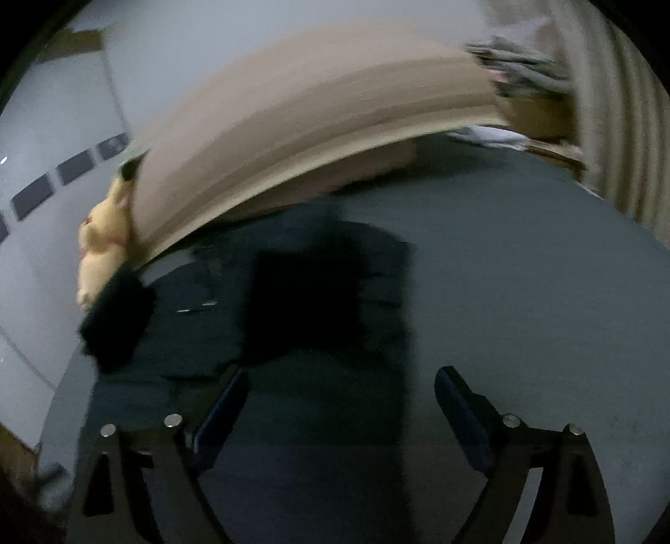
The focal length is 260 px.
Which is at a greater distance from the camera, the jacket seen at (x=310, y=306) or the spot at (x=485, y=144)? Out of the jacket seen at (x=310, y=306) and the spot at (x=485, y=144), the one further from the camera is the spot at (x=485, y=144).
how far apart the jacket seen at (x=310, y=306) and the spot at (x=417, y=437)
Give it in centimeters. The distance separating the jacket seen at (x=310, y=306) and the spot at (x=417, y=437) is roughly 17.2 cm.
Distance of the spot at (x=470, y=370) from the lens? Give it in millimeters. The spot at (x=470, y=370) is at a depth of 192 mm.
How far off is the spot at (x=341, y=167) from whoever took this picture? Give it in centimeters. The spot at (x=341, y=167) is at a depth of 45.4 cm.
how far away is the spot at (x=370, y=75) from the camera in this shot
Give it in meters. From the lens, the spot at (x=370, y=75) is about 0.317 m away.
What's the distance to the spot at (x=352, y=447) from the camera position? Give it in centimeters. The spot at (x=352, y=447) appears at a camera distance of 16.0 cm.
